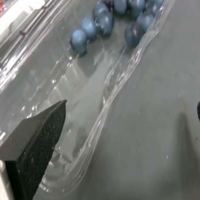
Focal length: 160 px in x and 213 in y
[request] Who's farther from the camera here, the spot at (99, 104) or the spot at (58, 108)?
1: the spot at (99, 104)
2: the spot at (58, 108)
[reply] 1: the spot at (99, 104)
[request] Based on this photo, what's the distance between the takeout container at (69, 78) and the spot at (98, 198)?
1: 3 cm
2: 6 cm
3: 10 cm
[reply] 3: 10 cm
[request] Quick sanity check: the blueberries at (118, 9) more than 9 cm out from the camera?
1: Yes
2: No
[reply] 1: Yes
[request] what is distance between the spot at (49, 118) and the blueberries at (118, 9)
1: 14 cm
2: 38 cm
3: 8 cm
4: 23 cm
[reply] 1: 14 cm
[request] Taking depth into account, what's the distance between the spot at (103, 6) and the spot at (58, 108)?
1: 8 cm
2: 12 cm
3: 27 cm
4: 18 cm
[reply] 2: 12 cm
